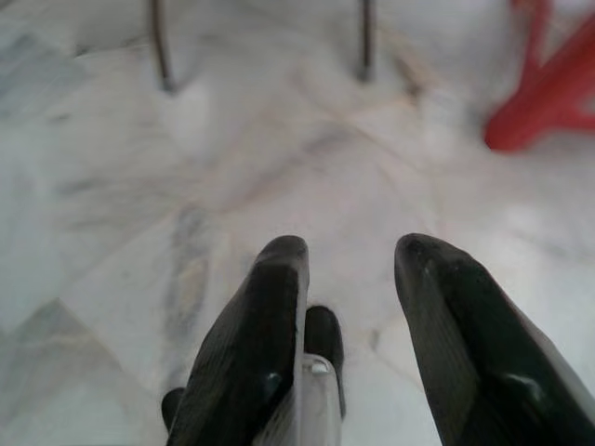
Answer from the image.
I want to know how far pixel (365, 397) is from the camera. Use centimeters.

63.7

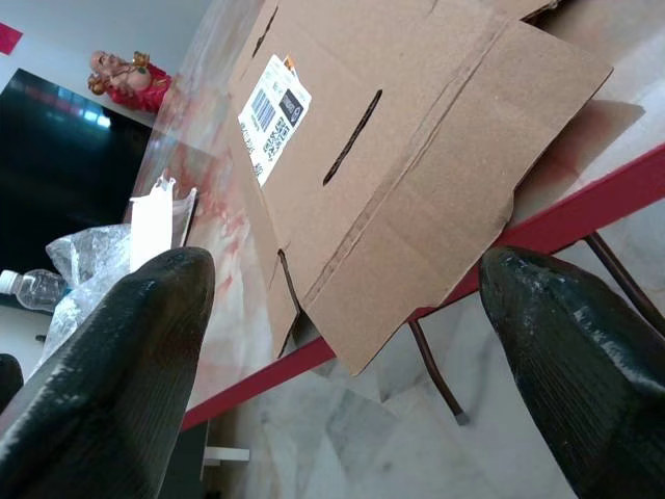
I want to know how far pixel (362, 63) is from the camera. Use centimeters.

15.5

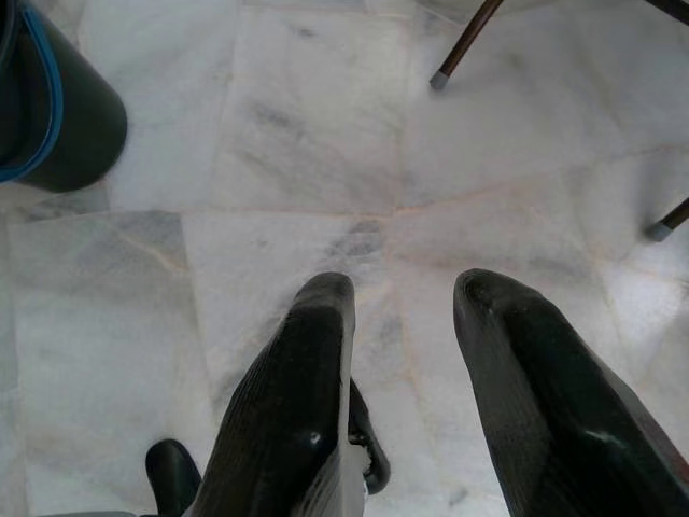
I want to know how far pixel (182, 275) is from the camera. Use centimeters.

73.4

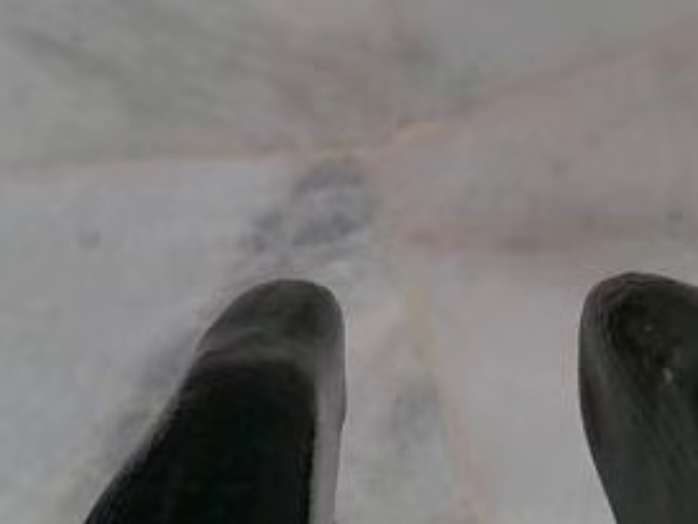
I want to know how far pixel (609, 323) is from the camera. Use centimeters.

9.3

